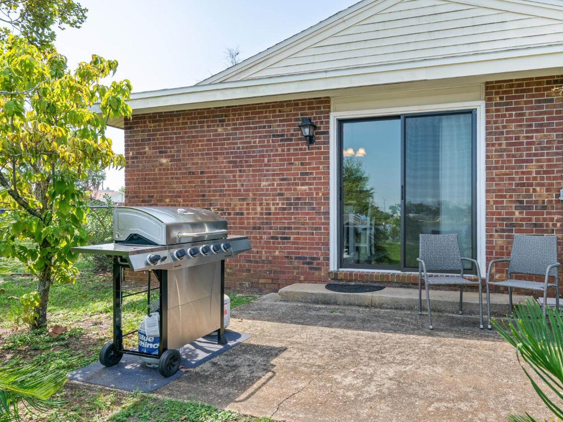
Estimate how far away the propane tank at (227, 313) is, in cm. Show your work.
Opposite edges: (226, 294), (226, 328)
Physical size ≈ 30.4 cm
Size in the image = 328 − 294 = 34 px
Focal length ≈ 400 px
Distance from the camera = focal length × physical size / size in the image = 400 × 30.4 / 34 = 357.6 cm
